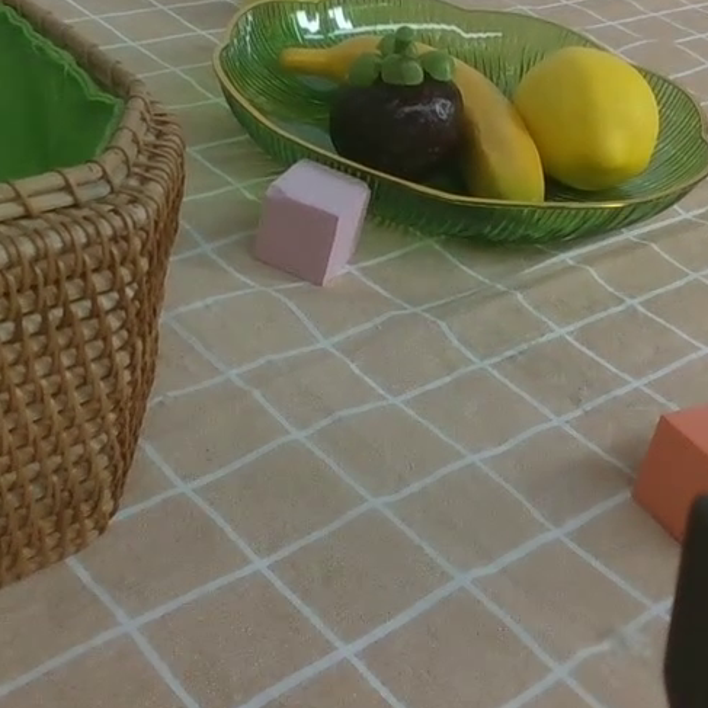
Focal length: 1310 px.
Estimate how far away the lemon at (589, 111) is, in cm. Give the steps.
True size ≈ 7.4 cm
Edge pixels: (560, 49), (622, 182)
Apparent size = sqrt((622 - 560)^2 + (182 - 49)^2) = 147 px
Distance from the camera = focal length * true size / apparent size = 1310 * 7.4 / 147 = 65.9 cm
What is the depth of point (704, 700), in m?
0.106
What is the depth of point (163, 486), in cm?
43.5
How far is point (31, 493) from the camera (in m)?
0.366
